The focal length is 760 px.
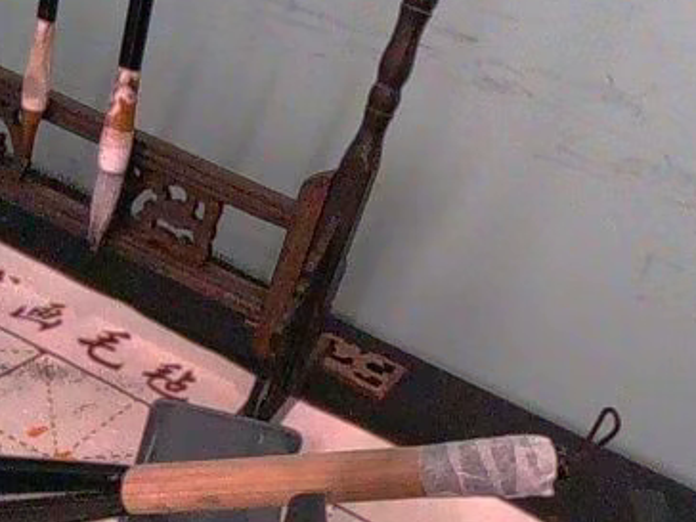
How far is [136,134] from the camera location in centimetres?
33.1

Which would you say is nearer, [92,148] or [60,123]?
[60,123]

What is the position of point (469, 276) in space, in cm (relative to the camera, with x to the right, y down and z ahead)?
(6.9, 0.9, 42.3)

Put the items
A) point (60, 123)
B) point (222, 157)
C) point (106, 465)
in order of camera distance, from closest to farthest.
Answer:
point (106, 465) < point (60, 123) < point (222, 157)

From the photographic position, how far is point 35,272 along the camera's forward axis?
0.403 metres

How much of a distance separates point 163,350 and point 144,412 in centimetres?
4.5

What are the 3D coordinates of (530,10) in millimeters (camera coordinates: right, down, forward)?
(90, -124, 365)

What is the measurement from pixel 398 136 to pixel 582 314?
0.141 metres

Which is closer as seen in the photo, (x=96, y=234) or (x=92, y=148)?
(x=96, y=234)

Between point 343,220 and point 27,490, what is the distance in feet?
0.494

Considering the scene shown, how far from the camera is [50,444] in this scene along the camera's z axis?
310mm

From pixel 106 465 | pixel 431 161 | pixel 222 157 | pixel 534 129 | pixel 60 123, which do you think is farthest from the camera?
pixel 222 157

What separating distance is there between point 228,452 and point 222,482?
48mm

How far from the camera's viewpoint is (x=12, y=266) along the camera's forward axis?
15.86 inches

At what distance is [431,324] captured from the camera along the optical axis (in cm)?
44.1

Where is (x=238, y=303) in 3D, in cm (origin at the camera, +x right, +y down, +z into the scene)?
(-4.7, 1.9, 33.8)

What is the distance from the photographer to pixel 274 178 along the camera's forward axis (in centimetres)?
45.0

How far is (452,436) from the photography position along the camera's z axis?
38.5 centimetres

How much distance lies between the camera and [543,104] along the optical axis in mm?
377

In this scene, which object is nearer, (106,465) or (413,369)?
(106,465)

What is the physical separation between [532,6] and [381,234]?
14.9 cm

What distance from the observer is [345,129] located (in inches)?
16.67

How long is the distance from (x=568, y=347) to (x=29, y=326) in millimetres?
275
